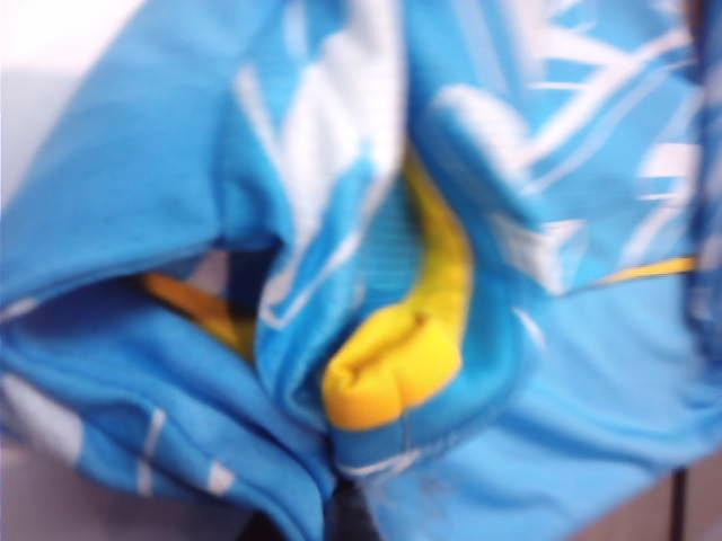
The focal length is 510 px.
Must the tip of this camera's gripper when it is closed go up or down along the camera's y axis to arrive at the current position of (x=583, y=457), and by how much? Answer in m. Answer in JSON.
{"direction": "down", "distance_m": 0.044}

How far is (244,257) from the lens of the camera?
124 millimetres

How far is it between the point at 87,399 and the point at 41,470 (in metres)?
0.020

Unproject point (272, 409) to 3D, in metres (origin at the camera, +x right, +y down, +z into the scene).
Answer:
(-0.023, 0.032, 0.118)

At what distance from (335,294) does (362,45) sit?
0.065 metres

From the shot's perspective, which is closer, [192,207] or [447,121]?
[192,207]

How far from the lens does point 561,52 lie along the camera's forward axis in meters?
0.206

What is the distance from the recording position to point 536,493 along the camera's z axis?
209 mm

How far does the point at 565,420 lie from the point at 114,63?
0.205m

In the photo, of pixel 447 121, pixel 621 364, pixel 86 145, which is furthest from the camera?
pixel 621 364

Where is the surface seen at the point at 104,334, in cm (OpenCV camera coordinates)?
(-6.0, 1.4, 11.6)

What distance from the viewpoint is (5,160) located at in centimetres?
10.3

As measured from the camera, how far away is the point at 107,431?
11.1cm

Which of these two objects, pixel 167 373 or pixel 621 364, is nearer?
pixel 167 373

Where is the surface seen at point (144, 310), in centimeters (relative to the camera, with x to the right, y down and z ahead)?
(-5.2, 0.9, 12.0)

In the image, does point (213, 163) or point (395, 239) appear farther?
point (395, 239)

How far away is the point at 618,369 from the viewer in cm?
24.3

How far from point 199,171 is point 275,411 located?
56 millimetres

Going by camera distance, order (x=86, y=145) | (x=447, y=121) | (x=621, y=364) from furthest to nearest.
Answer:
(x=621, y=364) → (x=447, y=121) → (x=86, y=145)

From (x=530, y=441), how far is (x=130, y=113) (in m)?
0.185

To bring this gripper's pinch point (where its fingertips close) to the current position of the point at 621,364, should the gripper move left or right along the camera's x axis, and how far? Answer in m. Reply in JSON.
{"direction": "right", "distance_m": 0.128}

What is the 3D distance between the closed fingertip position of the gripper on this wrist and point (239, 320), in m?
0.045

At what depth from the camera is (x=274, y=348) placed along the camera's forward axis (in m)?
0.117

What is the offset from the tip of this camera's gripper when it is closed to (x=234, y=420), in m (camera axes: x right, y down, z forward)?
(-0.022, -0.004, 0.022)

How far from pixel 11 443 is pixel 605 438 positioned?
0.225m

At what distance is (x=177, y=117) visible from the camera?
4.31 inches

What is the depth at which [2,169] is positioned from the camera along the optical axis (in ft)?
0.336
